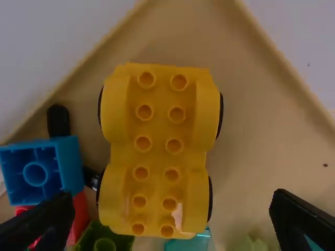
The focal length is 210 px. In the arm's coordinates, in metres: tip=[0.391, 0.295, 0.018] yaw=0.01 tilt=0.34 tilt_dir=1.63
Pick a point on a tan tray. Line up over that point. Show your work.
Tan tray: at (251, 121)
Where the gripper would land: (173, 192)
Offset right in the image: about 0.048 m
Offset up in the image: about 0.035 m
Image right, in the arm's axes = (cos(yaw), sin(yaw)) = (cos(0.01), sin(0.01)) = (1.000, 0.010)
Image up, in the arm's axes = (-sin(yaw), cos(yaw)) = (-0.010, 1.000)
Move = offset right * image right + offset up * image up = 0.048 * (1.000, 0.010) + 0.035 * (-0.010, 1.000) = (0.048, 0.035) m
New position = tip + move = (0.391, 0.295) + (0.048, 0.035) = (0.439, 0.330) m
Length of the move = sqrt(0.048^2 + 0.035^2) = 0.059 m
Lined up before moving (within 0.02 m)? 0.059 >= 0.02, so no
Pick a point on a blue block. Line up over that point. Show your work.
Blue block: at (67, 157)
Where the gripper would land: (173, 192)
Offset right in the image: about -0.058 m
Offset up in the image: about 0.017 m
Image right, in the arm's axes = (cos(yaw), sin(yaw)) = (cos(0.01), sin(0.01)) = (1.000, 0.010)
Image up, in the arm's axes = (-sin(yaw), cos(yaw)) = (-0.010, 1.000)
Move = offset right * image right + offset up * image up = -0.058 * (1.000, 0.010) + 0.017 * (-0.010, 1.000) = (-0.058, 0.016) m
New position = tip + move = (0.391, 0.295) + (-0.058, 0.016) = (0.333, 0.311) m
Length of the move = sqrt((-0.058)^2 + 0.016^2) = 0.060 m
Lined up before moving (within 0.02 m)? 0.060 >= 0.02, so no
